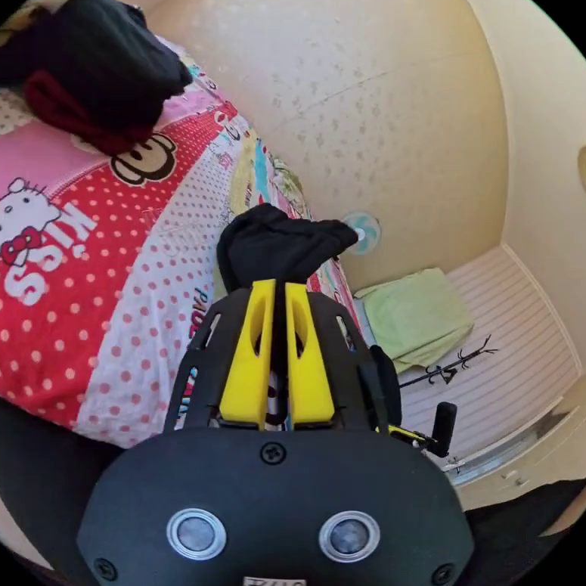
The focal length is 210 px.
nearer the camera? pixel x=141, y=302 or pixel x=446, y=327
Pixel x=141, y=302.

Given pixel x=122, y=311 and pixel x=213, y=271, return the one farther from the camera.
Pixel x=213, y=271.

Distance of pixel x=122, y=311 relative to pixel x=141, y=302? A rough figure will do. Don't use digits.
Three centimetres.

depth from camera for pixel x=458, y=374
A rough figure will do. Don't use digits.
Two hundred twenty-eight centimetres.

